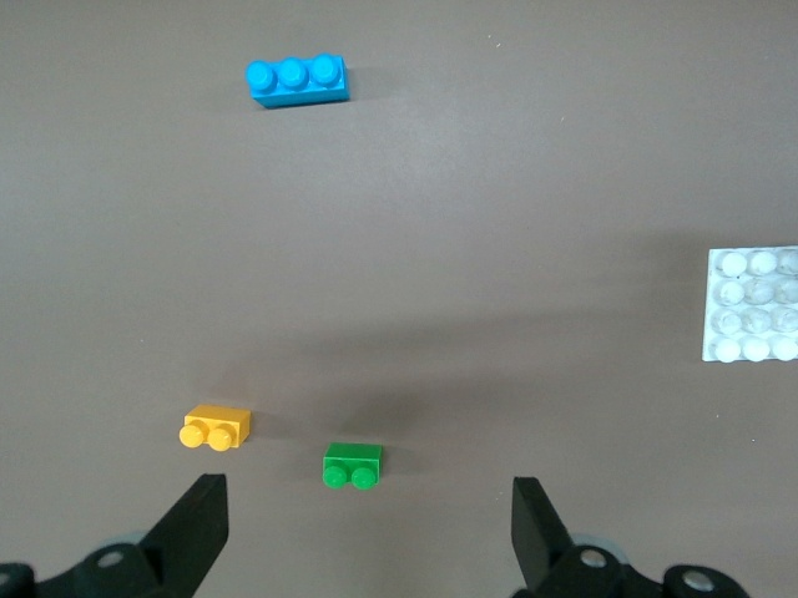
The real-world width of the blue three-stud brick seen at x=294, y=81 is close to 47 mm.
The physical length of the blue three-stud brick seen at x=294, y=81 comes to roughly 94 mm.
The green brick seen at x=350, y=464 lies at roughly 539 mm from the camera.
In camera coordinates, the blue three-stud brick seen at x=294, y=81 has a depth of 463 mm.
The distance from the camera to the yellow block seen at x=217, y=426 is 532 mm.
The breadth of the yellow block seen at x=217, y=426 is about 70 mm.
To grasp the green brick seen at x=350, y=464, the gripper must open about 64 mm.
The green brick seen at x=350, y=464 lies at a distance from the yellow block seen at x=217, y=426 of about 153 mm.
